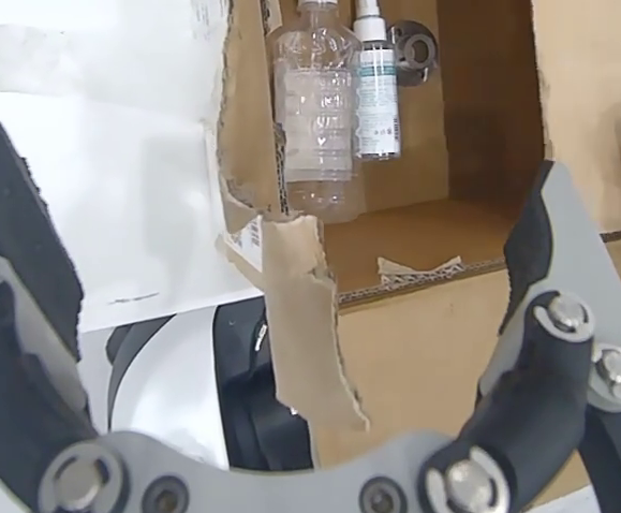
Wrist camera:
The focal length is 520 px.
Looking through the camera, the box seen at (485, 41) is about 43.1 cm away.
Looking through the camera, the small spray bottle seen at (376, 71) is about 36.9 cm away.
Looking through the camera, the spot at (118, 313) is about 39.3 cm away.
